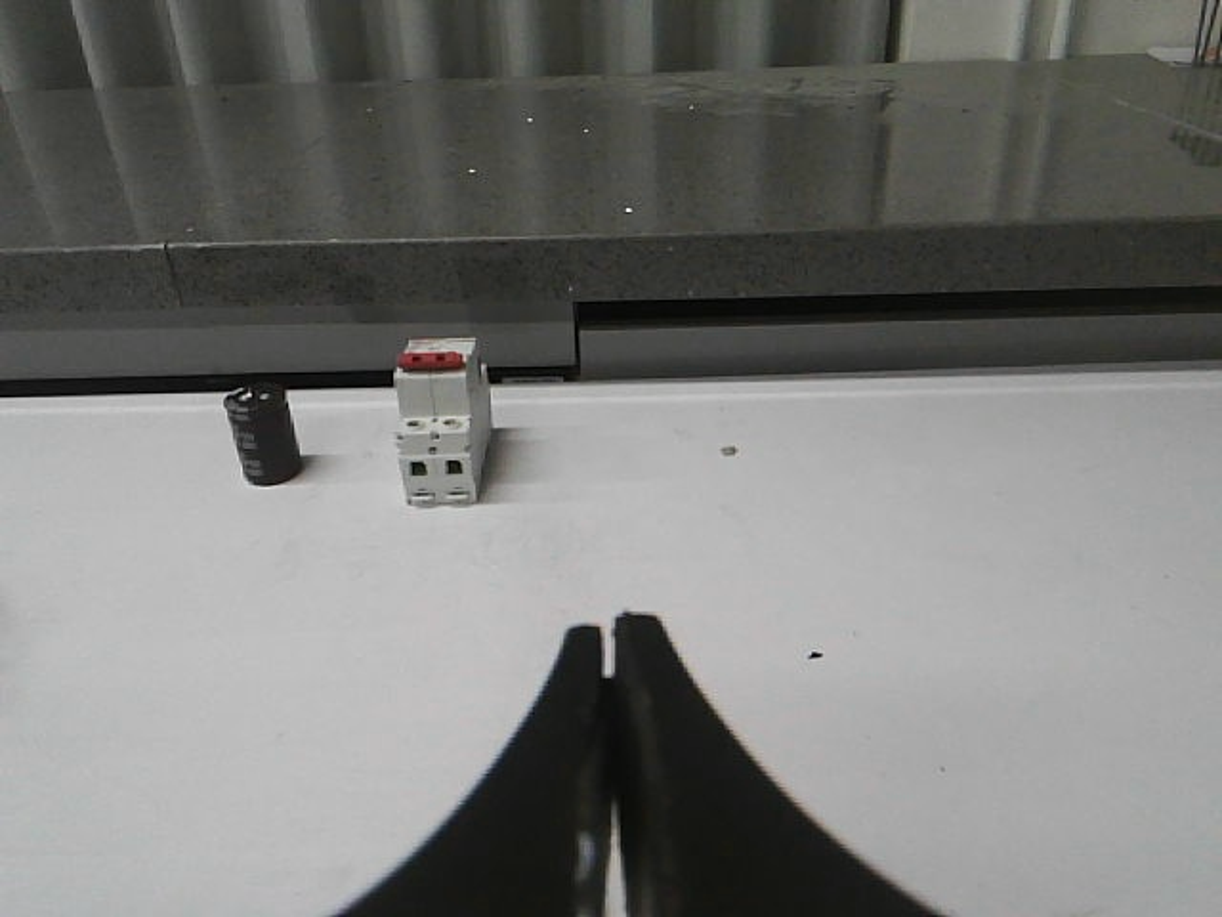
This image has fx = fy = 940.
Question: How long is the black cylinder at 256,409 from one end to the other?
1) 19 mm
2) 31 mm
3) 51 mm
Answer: 3

